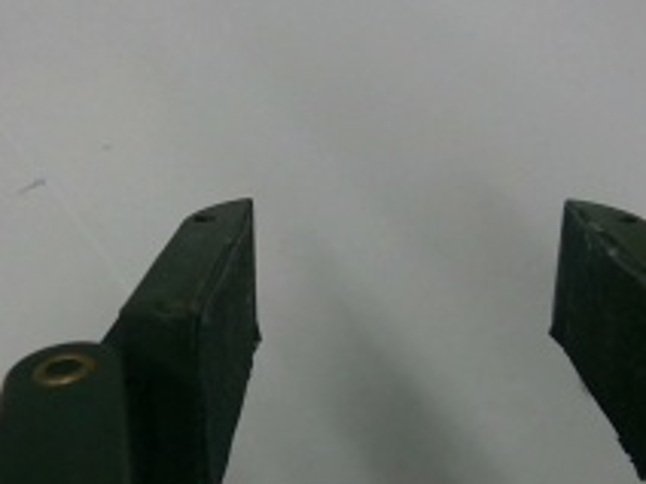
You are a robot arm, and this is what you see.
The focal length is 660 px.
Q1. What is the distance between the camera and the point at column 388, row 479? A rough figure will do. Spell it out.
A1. fourteen centimetres

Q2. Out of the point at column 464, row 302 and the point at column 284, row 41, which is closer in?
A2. the point at column 464, row 302

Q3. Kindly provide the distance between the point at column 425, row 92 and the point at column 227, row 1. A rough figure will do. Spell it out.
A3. six centimetres

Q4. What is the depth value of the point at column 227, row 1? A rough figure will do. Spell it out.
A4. eighteen centimetres

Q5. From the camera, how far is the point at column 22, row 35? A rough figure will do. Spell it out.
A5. seventeen centimetres

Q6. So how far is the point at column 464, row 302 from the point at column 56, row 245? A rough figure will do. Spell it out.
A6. nine centimetres

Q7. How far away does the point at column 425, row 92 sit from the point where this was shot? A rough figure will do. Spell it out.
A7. seventeen centimetres

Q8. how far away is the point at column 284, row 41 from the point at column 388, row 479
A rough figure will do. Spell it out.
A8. eleven centimetres

